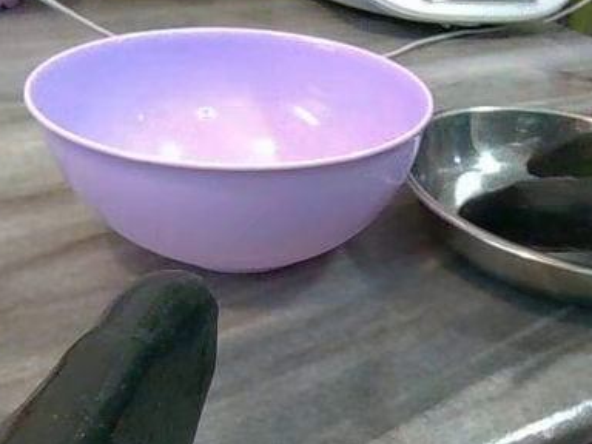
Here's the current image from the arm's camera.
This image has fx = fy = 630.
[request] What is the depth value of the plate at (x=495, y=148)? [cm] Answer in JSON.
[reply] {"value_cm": 32.3}
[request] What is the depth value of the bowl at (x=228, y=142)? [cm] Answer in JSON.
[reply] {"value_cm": 29.0}
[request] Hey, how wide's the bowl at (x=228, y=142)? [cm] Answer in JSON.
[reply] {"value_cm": 11.8}
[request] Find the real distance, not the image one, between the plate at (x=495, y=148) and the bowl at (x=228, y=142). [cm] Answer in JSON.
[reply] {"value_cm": 13.4}
